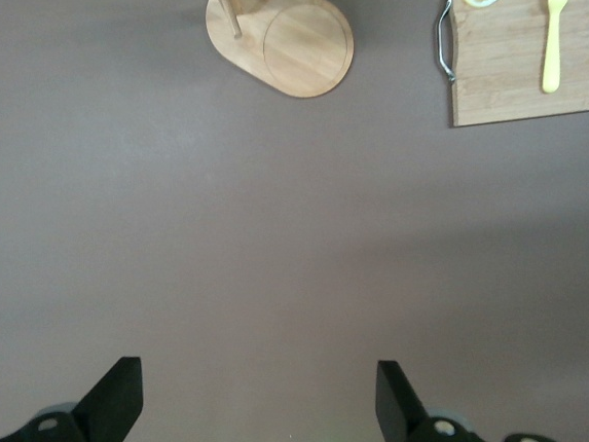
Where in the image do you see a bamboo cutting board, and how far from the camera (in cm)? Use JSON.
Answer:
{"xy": [512, 79], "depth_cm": 57.6}

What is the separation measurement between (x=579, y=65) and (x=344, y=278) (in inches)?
17.77

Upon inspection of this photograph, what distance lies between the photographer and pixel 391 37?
58.2 centimetres

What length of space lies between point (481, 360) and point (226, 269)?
17.64 inches

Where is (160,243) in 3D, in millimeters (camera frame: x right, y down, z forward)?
(-212, 35, 624)

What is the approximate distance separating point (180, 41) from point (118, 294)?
0.403m

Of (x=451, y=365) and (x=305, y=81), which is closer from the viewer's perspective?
(x=305, y=81)

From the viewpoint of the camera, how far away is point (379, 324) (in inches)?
25.54

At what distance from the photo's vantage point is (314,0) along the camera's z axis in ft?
1.846

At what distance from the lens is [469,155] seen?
0.610 m

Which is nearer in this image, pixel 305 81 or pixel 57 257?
pixel 305 81

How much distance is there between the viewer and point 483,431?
2.231 ft

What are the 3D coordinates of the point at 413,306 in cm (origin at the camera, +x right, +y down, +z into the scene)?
(19.3, 13.9, 64.5)

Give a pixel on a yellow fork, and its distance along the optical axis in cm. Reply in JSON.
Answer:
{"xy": [552, 43], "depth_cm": 56.4}

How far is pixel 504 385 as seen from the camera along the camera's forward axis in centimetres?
66.8

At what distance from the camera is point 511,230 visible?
24.72 inches

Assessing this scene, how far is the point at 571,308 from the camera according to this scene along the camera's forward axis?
0.648 m

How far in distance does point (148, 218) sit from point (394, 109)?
16.13 inches

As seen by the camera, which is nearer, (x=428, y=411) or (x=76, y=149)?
(x=76, y=149)
